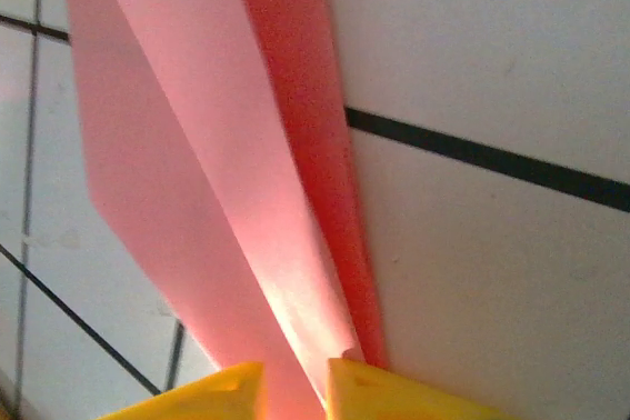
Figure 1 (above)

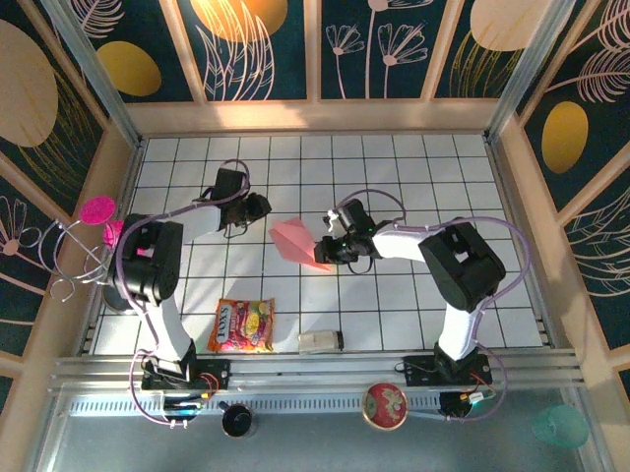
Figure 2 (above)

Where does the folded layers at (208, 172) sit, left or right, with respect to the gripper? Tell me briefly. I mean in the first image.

left

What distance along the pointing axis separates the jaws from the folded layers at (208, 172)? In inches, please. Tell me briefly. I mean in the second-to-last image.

1.6 in forward.

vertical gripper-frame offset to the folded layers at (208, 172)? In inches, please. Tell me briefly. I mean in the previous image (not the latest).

1.3 in up in the tool frame.

